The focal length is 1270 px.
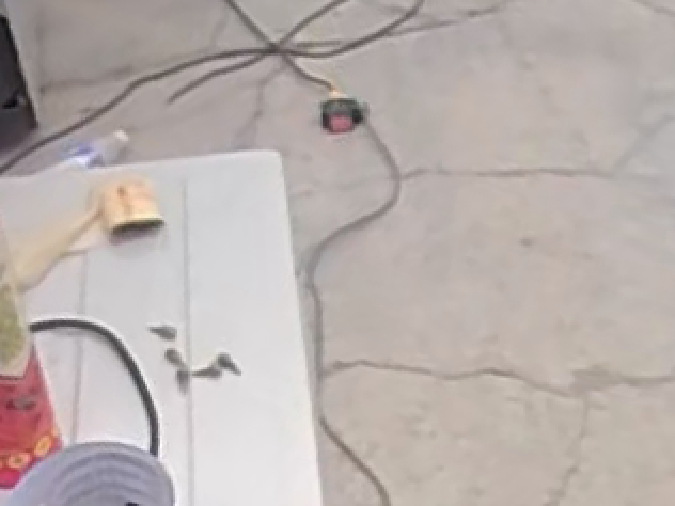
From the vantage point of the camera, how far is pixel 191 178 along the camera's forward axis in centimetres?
126.3

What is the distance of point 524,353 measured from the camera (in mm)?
2141

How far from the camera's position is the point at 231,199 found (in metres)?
1.24

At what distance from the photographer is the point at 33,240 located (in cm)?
123.3

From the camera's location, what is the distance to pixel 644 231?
7.542ft

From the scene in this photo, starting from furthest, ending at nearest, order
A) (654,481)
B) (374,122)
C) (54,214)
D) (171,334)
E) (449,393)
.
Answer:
(374,122), (449,393), (654,481), (54,214), (171,334)

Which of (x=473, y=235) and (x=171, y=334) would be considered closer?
(x=171, y=334)

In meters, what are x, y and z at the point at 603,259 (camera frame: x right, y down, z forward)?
(0.475, 0.011, 2.261)

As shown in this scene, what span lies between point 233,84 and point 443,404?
1.06 m

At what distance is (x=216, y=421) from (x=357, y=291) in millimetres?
1156

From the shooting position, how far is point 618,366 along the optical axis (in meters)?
2.05

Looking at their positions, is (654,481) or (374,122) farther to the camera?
(374,122)

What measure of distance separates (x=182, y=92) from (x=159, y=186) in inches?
64.25

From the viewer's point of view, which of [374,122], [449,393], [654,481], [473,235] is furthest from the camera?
[374,122]

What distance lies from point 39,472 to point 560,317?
1.41 metres

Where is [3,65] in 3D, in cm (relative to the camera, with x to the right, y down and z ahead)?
(-68.0, -38.3, 261.0)

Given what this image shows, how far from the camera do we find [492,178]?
248.4 cm

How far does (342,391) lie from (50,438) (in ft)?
3.52

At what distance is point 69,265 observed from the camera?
121.5 centimetres

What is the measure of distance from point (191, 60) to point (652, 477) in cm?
150.3

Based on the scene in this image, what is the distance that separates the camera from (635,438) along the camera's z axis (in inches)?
76.13

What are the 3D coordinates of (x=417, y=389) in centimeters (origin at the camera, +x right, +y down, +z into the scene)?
(12.5, 21.4, 198.5)

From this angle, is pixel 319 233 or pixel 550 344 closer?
pixel 550 344
